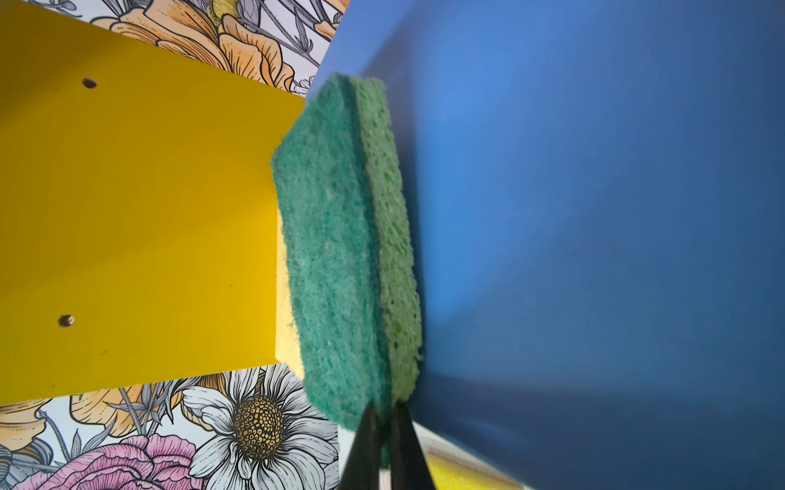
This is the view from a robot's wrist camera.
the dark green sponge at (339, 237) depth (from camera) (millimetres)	93
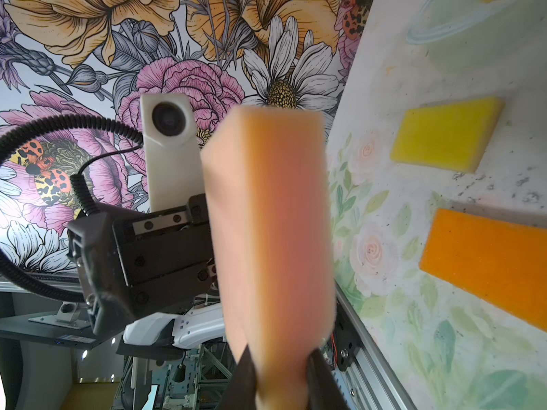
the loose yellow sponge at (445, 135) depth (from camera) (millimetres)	265
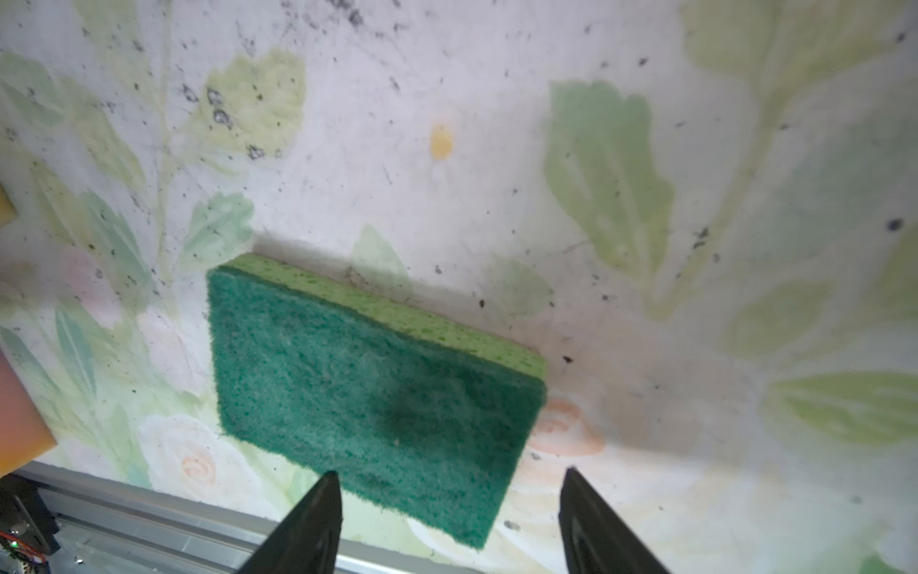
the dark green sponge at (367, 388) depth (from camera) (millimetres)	105
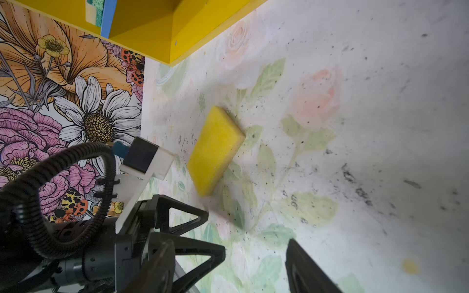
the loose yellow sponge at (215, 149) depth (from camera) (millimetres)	234
